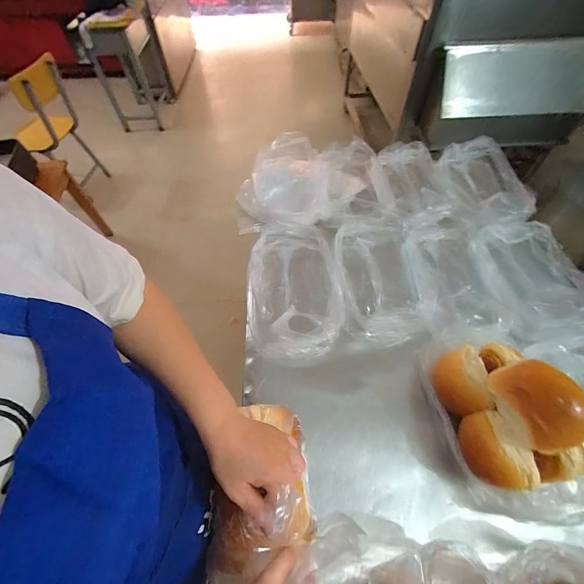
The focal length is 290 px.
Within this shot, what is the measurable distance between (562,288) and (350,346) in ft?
1.604

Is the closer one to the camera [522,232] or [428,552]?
[428,552]

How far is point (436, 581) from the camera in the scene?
0.444 m

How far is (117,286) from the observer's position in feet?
1.047

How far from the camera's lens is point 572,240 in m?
1.405

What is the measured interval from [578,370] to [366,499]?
50.2 centimetres

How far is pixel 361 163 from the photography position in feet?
3.141

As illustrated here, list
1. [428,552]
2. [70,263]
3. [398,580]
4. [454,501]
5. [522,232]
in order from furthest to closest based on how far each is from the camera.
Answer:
1. [522,232]
2. [454,501]
3. [398,580]
4. [428,552]
5. [70,263]

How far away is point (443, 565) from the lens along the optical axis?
0.421m

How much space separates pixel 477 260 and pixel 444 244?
0.090 metres

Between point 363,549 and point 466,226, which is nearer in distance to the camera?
point 363,549

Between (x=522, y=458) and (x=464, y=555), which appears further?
(x=522, y=458)

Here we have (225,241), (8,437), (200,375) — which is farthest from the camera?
(225,241)

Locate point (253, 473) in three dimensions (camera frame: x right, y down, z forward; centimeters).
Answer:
(-4.0, 19.1, 30.7)

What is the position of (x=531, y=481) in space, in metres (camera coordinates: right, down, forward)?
(0.357, 0.283, 0.435)

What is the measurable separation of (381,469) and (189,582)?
1.108 ft

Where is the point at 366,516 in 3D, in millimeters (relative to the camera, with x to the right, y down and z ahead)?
(126, 378, 490)

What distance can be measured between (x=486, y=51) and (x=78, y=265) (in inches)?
74.15

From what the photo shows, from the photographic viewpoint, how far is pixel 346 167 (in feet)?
3.114

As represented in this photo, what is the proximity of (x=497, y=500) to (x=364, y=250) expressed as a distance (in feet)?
1.781

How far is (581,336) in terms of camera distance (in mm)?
611

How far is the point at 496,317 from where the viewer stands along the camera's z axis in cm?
64.4

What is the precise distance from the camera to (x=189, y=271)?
191.0 centimetres
